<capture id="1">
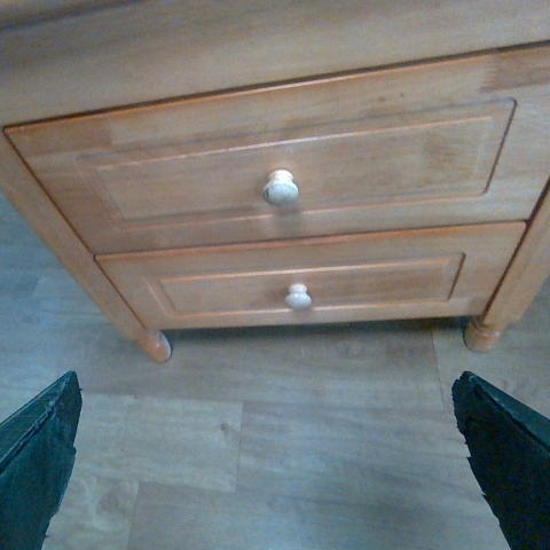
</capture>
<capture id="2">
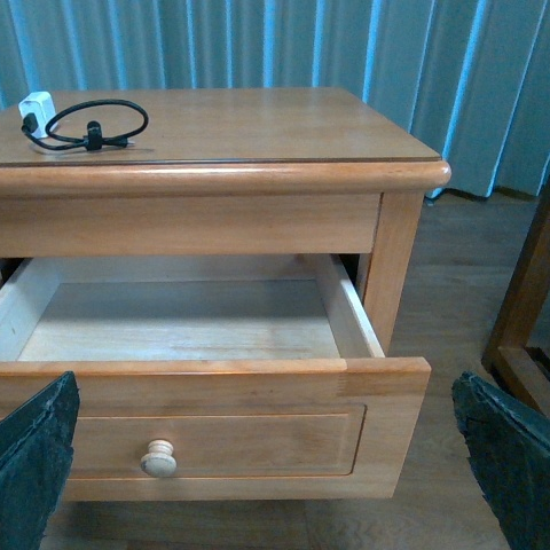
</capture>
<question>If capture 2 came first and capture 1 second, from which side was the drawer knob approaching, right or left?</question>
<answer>left</answer>
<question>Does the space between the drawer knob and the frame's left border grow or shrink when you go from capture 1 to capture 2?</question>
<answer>shrink</answer>
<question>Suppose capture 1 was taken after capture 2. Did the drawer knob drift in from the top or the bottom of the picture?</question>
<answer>the bottom</answer>
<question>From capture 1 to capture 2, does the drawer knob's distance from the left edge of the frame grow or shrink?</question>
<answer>shrink</answer>
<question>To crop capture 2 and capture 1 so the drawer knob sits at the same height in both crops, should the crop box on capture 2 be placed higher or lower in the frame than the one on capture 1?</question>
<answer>lower</answer>
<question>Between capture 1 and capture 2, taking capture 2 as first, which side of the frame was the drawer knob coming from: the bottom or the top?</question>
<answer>the bottom</answer>
